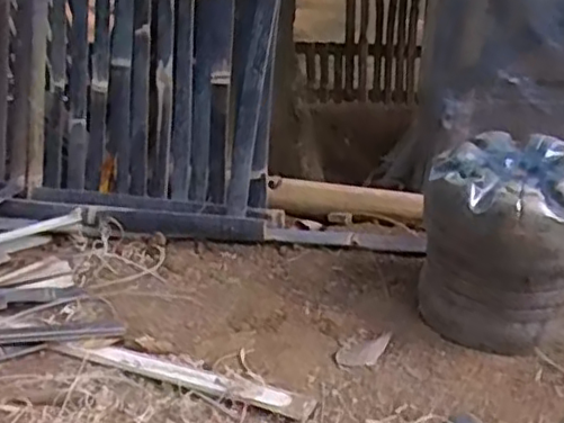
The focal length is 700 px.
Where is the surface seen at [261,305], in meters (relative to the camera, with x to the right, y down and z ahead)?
(-0.032, 0.149, 1.115)

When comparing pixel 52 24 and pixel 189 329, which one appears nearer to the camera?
pixel 189 329

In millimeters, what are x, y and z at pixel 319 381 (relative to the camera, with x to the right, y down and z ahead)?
(50, 231, 955)

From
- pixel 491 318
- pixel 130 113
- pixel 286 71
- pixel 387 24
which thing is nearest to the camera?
pixel 491 318

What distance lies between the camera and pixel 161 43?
1.354 metres

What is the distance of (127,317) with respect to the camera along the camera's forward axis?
1.097m

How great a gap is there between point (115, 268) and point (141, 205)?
16.3 centimetres

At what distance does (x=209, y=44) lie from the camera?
4.331ft

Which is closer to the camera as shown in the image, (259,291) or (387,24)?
(259,291)

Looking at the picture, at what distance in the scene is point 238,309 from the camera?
3.638 ft

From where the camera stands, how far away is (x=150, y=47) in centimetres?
136.1

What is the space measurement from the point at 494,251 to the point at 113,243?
27.80 inches

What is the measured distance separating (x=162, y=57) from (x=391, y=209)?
20.66 inches

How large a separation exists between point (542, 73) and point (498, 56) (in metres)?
0.087

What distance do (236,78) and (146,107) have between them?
20.6 centimetres

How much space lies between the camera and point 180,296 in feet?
3.775

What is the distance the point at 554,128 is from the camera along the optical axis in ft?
4.363

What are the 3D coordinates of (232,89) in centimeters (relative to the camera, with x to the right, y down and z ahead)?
(-9.2, -22.6, 130.5)

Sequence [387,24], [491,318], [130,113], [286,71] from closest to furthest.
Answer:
[491,318] → [130,113] → [286,71] → [387,24]

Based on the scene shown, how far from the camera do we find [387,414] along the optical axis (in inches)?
35.63

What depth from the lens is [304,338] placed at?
1.044m

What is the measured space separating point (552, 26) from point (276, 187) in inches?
22.82

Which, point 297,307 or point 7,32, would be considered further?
point 7,32
